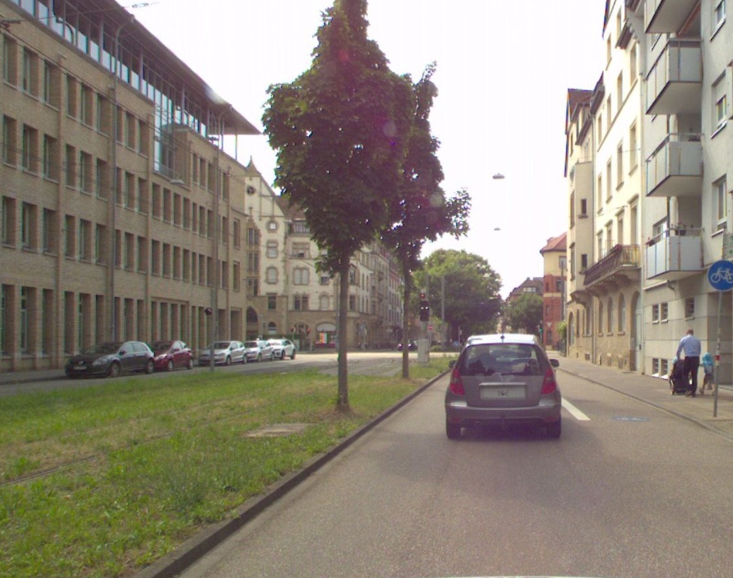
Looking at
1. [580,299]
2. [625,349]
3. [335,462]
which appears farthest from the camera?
[580,299]

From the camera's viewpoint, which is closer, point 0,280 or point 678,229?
point 678,229

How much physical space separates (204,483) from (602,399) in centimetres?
1173

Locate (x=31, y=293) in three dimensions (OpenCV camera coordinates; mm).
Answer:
(-13839, 370, 31133)

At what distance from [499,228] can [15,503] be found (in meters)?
40.4

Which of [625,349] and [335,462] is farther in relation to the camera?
[625,349]

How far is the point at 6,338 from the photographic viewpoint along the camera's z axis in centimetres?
2974

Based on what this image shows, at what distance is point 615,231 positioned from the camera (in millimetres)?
31127

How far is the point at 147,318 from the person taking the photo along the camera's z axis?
3967cm

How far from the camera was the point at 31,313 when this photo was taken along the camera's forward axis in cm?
3109

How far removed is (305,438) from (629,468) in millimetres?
4565

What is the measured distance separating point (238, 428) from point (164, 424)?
2.00 metres

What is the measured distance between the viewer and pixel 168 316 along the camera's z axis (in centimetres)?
4224

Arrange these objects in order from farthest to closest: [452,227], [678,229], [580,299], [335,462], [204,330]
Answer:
[204,330]
[580,299]
[452,227]
[678,229]
[335,462]

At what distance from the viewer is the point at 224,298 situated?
5028 centimetres

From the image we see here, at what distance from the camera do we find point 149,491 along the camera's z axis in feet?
21.4

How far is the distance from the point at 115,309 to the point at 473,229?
23352 millimetres

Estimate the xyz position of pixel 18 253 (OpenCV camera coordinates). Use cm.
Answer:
(-1389, -129, 3033)

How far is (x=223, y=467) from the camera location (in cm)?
760

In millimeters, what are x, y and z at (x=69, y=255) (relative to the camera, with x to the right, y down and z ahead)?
(-13332, -1420, 33716)

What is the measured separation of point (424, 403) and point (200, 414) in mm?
5023

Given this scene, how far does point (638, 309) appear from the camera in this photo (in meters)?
26.9
